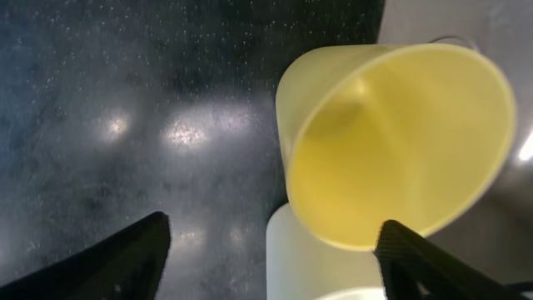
Operator: remaining end effector advance to the yellow cup at (391, 150)?
(A) 28 millimetres
(B) 52 millimetres
Robot: (B)
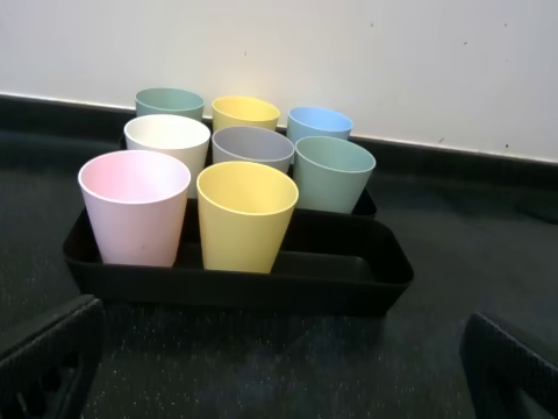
Operator: remaining end effector advance to the green cup at (333, 172)?
(A) 141 millimetres
(B) 237 millimetres
Robot: (B)
